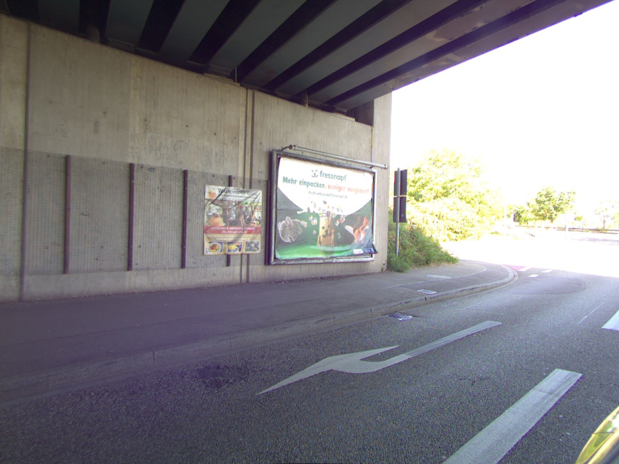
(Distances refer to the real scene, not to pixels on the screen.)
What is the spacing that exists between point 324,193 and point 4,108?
6.94 meters

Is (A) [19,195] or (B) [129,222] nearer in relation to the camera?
(A) [19,195]

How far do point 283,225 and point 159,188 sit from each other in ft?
10.2

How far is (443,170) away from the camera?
6048 centimetres

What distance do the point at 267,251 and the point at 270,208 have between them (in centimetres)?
101

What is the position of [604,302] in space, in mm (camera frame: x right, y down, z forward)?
(6577, 1515, 8555)

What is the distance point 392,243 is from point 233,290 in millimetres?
8569

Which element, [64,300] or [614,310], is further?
[614,310]

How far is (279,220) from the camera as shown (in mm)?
9492

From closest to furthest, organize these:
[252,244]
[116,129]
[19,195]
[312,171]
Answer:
[19,195], [116,129], [252,244], [312,171]

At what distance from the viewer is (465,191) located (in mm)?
55624

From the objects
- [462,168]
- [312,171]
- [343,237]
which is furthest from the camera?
[462,168]

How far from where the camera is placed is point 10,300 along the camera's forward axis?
6.25 metres

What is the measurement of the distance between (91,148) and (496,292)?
9.94m

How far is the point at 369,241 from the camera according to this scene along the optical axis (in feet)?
37.9

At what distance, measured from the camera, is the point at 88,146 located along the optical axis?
6.92 metres

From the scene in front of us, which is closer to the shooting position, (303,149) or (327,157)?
(303,149)

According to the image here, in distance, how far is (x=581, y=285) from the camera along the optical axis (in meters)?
11.5

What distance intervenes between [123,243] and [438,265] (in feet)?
37.0

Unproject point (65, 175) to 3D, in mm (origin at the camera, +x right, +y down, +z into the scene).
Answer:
(-4256, -943, 6696)

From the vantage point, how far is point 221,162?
8.59 metres

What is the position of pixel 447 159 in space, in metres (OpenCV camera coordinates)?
(21.38, -10.79, 59.40)

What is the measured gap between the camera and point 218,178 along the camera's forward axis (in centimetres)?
859
